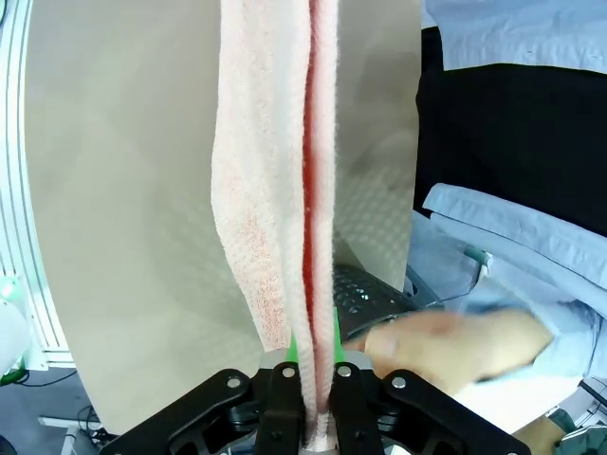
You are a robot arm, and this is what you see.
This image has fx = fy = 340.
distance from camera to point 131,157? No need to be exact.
0.41 m
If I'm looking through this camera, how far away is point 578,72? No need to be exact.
0.26 m
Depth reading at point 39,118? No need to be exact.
0.35 m
